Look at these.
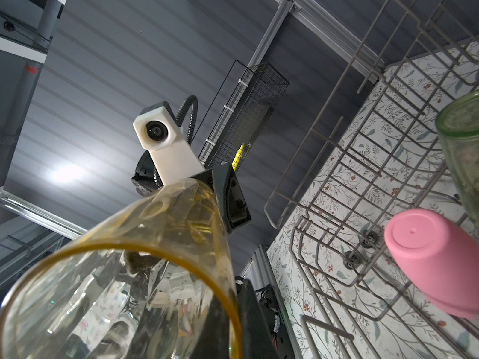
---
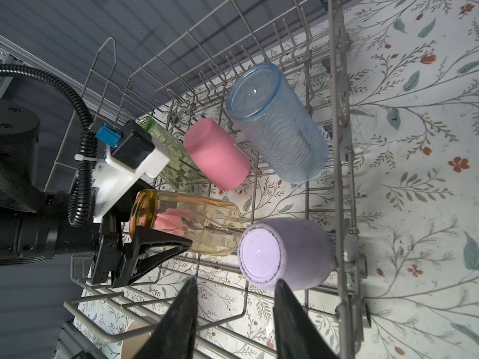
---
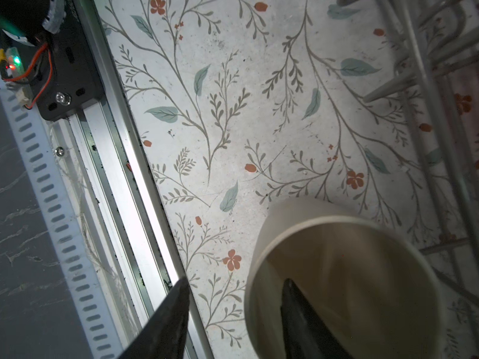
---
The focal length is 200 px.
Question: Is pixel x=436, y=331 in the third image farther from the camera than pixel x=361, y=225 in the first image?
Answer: No.

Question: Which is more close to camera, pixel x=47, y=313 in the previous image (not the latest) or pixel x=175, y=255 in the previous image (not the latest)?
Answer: Pixel x=175, y=255 in the previous image (not the latest).

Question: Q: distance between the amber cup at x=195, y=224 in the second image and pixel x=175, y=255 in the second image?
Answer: About 42 mm.

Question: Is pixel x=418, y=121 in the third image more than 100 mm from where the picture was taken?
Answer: Yes.

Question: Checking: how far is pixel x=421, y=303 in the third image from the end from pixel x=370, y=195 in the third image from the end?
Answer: About 222 mm.

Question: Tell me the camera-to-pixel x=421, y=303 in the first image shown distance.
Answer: About 304 mm.

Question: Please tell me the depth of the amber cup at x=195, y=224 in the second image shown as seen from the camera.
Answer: About 262 mm.

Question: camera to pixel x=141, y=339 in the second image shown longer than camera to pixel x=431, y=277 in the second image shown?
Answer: Yes.

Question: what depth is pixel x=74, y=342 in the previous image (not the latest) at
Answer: About 594 mm.

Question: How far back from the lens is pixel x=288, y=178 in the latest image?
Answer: About 185 mm.

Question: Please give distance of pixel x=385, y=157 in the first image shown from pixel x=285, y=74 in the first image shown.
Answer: About 399 mm.

